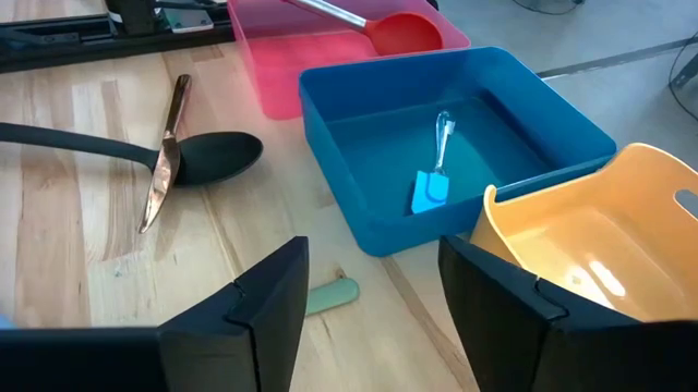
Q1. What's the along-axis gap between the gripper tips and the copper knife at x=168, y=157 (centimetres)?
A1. The forward distance from the fingertips along the approach axis to the copper knife at x=168, y=157 is 21.0 centimetres.

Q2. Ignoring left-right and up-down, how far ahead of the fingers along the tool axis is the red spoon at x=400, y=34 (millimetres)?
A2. The axial distance from the jaws to the red spoon at x=400, y=34 is 408 millimetres.

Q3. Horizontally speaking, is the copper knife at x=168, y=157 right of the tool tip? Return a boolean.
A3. False

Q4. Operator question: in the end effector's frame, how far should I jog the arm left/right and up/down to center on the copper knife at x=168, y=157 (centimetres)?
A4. The in-plane displacement from the gripper axis to the copper knife at x=168, y=157 amounts to 17.0 centimetres left and 2.5 centimetres down.

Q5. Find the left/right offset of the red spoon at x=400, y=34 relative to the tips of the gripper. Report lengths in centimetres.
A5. The left-right offset of the red spoon at x=400, y=34 with respect to the end effector is 5.8 centimetres right.

